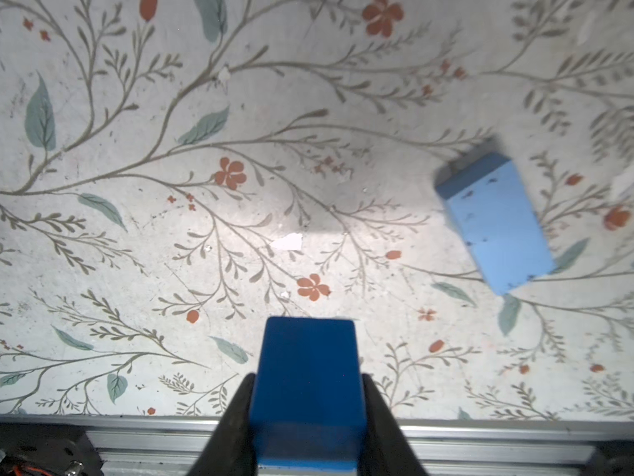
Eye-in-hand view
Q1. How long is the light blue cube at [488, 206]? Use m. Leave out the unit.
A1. 0.062

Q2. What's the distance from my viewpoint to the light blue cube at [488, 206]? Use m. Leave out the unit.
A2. 0.122

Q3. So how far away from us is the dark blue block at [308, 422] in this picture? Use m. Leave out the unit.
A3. 0.070

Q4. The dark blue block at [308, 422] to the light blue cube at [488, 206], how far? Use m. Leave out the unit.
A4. 0.109

